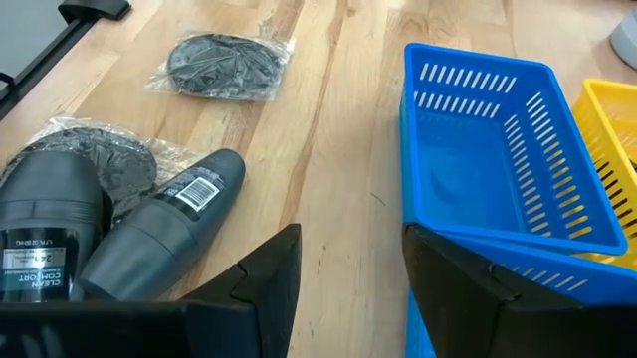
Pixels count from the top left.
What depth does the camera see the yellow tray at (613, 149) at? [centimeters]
About 19.5cm.

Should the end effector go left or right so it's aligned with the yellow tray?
Right.

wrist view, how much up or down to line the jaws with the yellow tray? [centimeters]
Up: 0.5cm.

